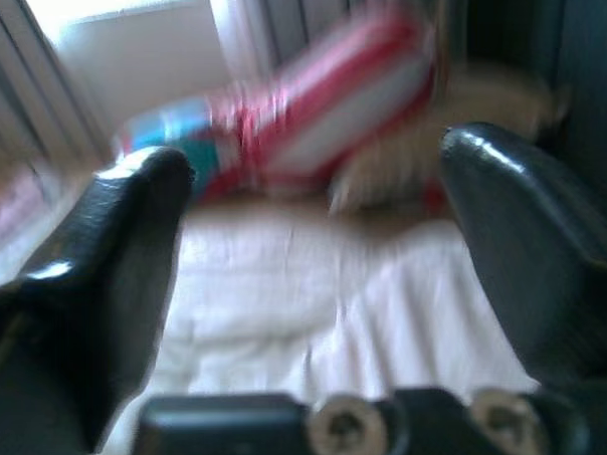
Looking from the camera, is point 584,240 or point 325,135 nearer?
point 584,240

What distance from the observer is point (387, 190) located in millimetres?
780

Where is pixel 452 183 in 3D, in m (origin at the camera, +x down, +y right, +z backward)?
(-0.010, 0.035, -0.094)

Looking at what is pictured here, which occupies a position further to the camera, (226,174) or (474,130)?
(226,174)

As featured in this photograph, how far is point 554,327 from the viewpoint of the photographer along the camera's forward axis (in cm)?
6.4

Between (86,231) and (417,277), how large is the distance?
49.9 centimetres

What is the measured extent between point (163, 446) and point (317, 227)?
811 millimetres

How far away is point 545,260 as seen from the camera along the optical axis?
6.4 cm

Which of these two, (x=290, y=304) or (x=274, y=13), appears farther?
(x=274, y=13)

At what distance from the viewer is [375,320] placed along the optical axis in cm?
47.1

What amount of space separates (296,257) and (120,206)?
0.707 m

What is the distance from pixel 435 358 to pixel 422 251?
0.192 meters

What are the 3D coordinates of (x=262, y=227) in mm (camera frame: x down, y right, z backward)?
(0, -91, -881)

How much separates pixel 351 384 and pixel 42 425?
377 mm

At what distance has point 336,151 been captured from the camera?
81.4 cm

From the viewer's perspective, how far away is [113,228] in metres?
0.061

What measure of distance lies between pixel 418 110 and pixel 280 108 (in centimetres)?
27.4

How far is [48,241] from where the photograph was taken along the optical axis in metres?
0.059

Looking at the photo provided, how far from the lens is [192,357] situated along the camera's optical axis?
591mm

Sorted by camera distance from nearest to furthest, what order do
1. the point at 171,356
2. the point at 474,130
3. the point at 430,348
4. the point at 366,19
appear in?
1. the point at 474,130
2. the point at 430,348
3. the point at 171,356
4. the point at 366,19

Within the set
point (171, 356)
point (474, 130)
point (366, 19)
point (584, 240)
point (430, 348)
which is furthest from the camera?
point (366, 19)

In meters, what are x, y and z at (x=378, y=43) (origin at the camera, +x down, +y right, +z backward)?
(-0.341, 0.138, -0.738)

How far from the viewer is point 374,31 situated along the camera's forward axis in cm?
74.5
